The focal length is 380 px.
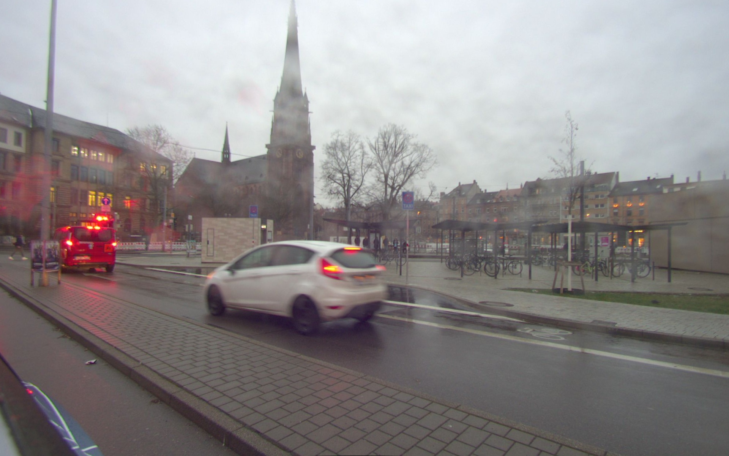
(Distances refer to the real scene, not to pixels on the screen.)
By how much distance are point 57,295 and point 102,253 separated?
8.49 metres

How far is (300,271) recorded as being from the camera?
591cm

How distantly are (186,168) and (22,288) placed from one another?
63609 millimetres

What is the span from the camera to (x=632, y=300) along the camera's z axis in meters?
11.3

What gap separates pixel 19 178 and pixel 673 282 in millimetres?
83992

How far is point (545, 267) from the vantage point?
24.0 meters

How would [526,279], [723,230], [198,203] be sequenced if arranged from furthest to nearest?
[198,203] → [723,230] → [526,279]

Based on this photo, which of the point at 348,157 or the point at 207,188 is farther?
the point at 207,188

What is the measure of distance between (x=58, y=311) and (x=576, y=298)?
1242cm

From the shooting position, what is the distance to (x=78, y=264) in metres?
15.9

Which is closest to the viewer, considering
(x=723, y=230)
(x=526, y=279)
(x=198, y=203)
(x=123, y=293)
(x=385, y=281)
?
(x=385, y=281)

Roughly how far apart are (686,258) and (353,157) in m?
54.2

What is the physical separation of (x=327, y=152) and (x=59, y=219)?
4897 centimetres

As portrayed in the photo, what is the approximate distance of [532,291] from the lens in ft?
42.4

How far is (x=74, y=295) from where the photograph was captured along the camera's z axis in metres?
8.88

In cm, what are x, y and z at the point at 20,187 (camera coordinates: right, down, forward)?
(-5633, -634, 6302)

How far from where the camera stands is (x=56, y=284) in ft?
36.6

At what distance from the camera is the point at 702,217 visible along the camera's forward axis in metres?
20.7

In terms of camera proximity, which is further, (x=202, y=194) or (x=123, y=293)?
(x=202, y=194)

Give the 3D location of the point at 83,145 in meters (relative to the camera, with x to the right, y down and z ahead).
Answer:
(-52.23, -15.00, 71.88)

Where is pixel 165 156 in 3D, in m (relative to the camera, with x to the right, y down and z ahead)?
(-32.45, -11.51, 63.64)

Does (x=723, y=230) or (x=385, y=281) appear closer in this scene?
(x=385, y=281)

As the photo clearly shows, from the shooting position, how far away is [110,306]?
750 centimetres
